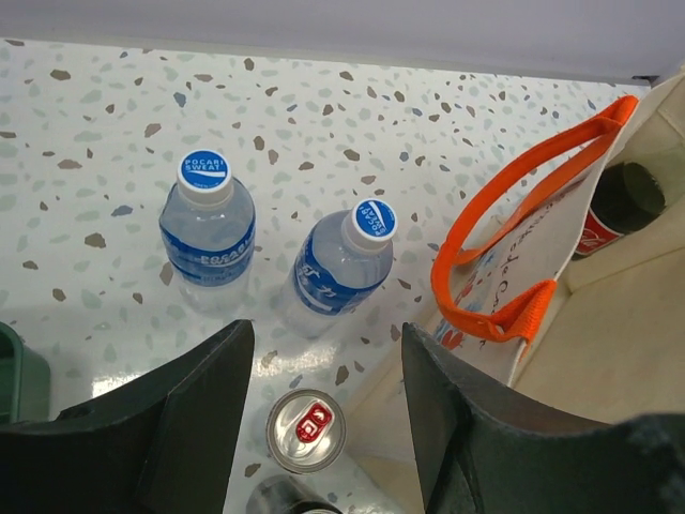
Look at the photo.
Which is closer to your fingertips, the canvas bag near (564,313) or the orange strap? The orange strap
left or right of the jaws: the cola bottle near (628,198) Right
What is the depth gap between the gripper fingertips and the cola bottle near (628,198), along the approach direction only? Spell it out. Seventeen centimetres
